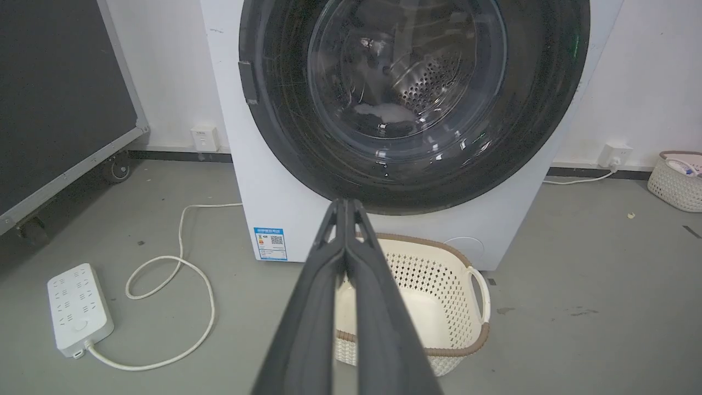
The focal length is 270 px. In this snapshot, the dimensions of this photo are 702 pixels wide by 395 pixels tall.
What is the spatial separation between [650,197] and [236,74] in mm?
1514

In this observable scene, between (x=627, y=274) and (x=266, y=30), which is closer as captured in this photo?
(x=266, y=30)

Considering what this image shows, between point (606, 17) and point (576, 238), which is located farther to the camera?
point (576, 238)

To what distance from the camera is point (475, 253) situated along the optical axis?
0.638 meters

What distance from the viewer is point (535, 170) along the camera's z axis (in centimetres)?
50.6

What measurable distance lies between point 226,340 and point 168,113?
3.086ft

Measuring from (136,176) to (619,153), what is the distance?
1959 millimetres

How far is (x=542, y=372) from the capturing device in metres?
0.508

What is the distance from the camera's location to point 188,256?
28.84 inches

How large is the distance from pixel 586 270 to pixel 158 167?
1.569m

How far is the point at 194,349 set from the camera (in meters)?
0.531

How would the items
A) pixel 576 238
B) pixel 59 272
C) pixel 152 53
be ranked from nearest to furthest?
1. pixel 59 272
2. pixel 576 238
3. pixel 152 53

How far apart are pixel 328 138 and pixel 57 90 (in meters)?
0.834

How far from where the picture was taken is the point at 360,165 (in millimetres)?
496

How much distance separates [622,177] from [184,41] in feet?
6.037

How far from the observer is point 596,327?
1.915 ft

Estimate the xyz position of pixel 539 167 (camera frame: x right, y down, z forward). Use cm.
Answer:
(36.1, -4.4, 50.2)

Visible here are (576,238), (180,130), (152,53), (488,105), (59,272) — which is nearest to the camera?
(488,105)

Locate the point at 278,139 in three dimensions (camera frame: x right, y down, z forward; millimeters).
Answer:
(-122, -87, 459)

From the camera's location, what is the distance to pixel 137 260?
716 millimetres

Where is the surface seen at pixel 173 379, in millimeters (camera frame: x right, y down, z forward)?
(-331, 355, 485)

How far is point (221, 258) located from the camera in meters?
0.726
